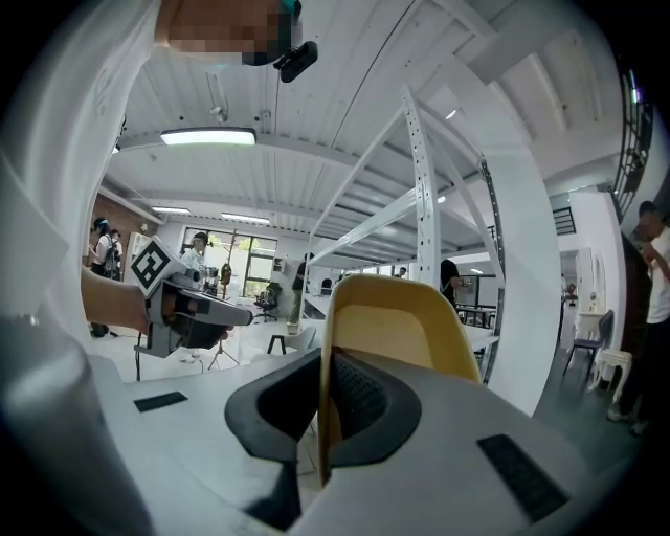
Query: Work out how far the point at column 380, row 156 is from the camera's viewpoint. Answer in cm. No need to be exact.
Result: 73 cm
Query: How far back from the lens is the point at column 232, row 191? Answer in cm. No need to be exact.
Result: 288 cm
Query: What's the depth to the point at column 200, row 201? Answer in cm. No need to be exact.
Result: 284 cm
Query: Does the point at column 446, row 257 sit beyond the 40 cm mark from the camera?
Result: yes
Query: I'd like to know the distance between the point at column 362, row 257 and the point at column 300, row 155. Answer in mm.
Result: 1534 mm
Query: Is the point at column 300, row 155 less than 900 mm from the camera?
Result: no
